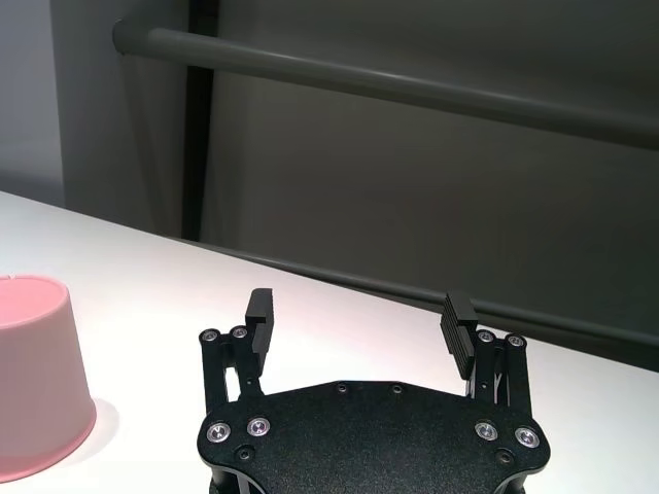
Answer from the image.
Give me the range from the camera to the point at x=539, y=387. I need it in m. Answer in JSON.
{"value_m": 0.345}
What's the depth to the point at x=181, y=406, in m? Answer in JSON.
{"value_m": 0.258}
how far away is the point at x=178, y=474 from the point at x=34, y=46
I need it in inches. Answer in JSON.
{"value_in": 22.6}
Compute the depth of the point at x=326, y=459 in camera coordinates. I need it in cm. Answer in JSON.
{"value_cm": 9.9}
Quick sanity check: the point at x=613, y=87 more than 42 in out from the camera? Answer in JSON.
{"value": false}
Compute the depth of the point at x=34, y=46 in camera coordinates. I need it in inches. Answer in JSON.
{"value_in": 20.4}
